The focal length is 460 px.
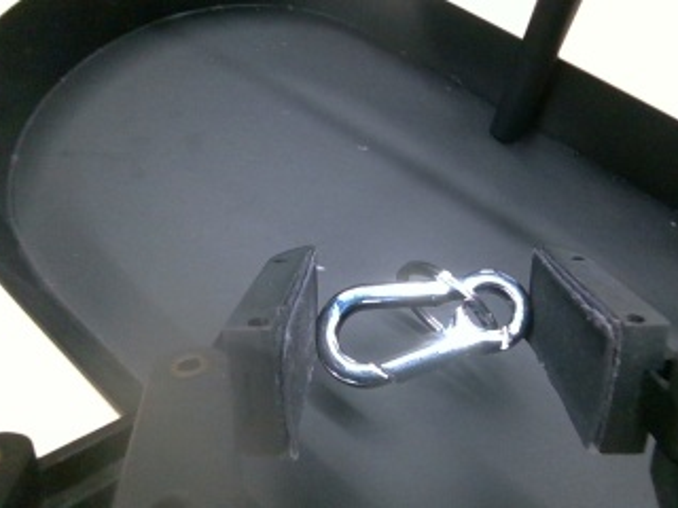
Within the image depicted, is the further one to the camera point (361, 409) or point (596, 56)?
point (596, 56)

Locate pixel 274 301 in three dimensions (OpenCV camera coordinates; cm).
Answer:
(-1.1, 0.8, 8.0)

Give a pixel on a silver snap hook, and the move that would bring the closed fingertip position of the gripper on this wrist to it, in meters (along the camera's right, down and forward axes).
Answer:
(416, 327), offset (0.001, 0.012, 0.007)

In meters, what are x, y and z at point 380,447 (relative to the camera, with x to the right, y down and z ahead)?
(0.011, 0.050, 0.119)

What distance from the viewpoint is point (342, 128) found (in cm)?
16.8

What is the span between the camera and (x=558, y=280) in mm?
84

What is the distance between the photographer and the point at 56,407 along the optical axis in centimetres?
12.9

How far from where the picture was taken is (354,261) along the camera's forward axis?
14.4cm

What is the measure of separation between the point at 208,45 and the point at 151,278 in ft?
0.338

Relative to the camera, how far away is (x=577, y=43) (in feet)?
0.637

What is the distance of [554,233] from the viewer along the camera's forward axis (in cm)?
14.5

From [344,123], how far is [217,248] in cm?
6.4

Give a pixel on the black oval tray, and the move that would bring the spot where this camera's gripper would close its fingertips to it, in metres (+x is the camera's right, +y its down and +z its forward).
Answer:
[147,159], offset (-0.085, -0.039, 0.054)

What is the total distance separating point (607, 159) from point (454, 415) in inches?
4.06

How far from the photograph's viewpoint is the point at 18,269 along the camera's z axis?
0.450 feet

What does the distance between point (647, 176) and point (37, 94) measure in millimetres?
217

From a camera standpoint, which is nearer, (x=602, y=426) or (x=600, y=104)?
(x=602, y=426)

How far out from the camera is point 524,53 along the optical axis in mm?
137

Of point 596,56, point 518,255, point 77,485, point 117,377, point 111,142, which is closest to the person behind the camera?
point 77,485

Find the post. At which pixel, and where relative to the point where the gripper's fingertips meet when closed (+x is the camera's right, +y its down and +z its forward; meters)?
(534,68), offset (0.042, -0.065, 0.028)
